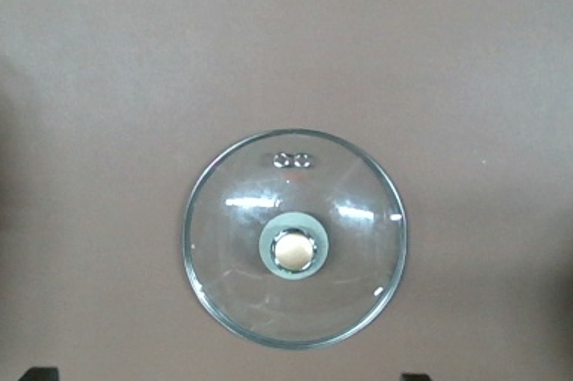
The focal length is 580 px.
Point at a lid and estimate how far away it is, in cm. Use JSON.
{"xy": [295, 240], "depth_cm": 56.6}
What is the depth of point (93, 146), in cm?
62.0
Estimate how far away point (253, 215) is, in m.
0.62
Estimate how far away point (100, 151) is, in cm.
62.0
